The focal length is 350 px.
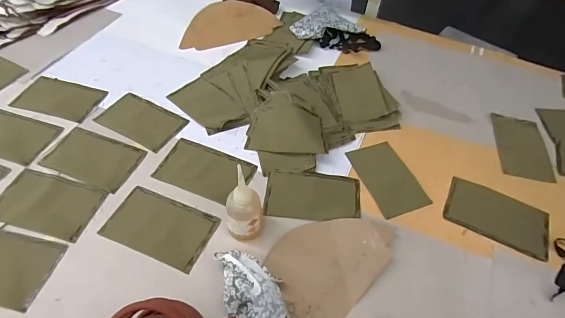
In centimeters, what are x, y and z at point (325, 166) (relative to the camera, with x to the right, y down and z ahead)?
(9.3, 1.7, 74.9)

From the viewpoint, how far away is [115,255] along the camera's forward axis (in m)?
0.612

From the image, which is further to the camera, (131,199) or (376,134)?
(376,134)

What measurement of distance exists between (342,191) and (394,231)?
12.6cm

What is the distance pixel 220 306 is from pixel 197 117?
451mm

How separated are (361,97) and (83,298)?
2.329 feet

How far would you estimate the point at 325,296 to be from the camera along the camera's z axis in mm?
578

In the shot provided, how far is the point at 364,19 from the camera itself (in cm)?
108.1

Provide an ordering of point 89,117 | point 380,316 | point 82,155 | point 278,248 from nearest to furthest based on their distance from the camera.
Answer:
point 380,316, point 278,248, point 82,155, point 89,117

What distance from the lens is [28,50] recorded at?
957 millimetres

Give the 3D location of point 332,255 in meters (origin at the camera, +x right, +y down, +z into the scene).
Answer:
(0.090, 0.173, 0.620)

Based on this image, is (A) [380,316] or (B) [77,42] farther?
(B) [77,42]

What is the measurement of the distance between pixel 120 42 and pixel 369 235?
874 mm

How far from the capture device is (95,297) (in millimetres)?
571

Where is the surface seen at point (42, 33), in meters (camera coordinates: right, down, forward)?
(-0.695, -0.363, 1.006)

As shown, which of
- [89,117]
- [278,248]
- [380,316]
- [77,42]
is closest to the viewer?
[380,316]

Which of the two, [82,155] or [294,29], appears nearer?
[82,155]

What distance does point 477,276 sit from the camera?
601 mm

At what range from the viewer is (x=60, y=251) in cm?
62.4

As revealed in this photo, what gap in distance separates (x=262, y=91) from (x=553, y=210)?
0.659 m

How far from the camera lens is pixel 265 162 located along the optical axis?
746 mm

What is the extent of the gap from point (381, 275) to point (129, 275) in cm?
43.1

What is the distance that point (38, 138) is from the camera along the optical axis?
773mm
